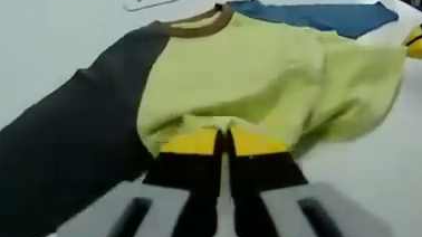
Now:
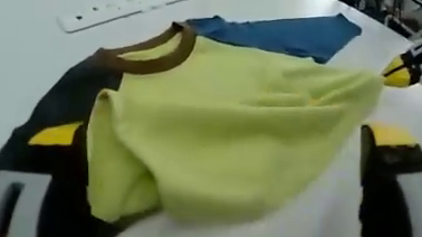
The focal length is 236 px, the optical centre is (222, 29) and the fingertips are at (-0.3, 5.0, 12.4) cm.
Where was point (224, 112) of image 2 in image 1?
[251, 70]
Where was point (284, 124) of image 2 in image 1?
[303, 83]
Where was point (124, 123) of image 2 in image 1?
[166, 73]
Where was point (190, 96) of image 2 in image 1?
[221, 54]
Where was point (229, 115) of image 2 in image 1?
[254, 73]
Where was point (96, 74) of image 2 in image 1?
[149, 37]
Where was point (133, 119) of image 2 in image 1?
[173, 70]
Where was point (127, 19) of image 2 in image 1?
[179, 2]
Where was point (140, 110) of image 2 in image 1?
[180, 64]
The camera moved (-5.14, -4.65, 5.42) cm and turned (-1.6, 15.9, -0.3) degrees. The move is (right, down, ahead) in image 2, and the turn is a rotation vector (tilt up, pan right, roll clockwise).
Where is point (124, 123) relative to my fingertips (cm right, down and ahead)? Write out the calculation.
Same point in image 1: (166, 73)
Lens distortion: too large to triangulate
Depth by eye ≈ 16.8 cm
Right of the camera ≈ -7.9 cm
Down from the camera ≈ 7.6 cm
Offset = (right, down, depth) - fingertips = (-7.9, 7.6, 16.8) - (-0.3, 5.0, 12.4) = (-7.6, 2.6, 4.4) cm
Between the fingers? no
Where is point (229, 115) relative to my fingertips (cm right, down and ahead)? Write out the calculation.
Same point in image 1: (254, 73)
Lens distortion: too large to triangulate
Depth by eye ≈ 19.5 cm
Right of the camera ≈ 0.6 cm
Down from the camera ≈ 7.4 cm
Offset = (right, down, depth) - fingertips = (0.6, 7.4, 19.5) - (-0.3, 5.0, 12.4) = (0.9, 2.4, 7.1) cm
Between the fingers? no
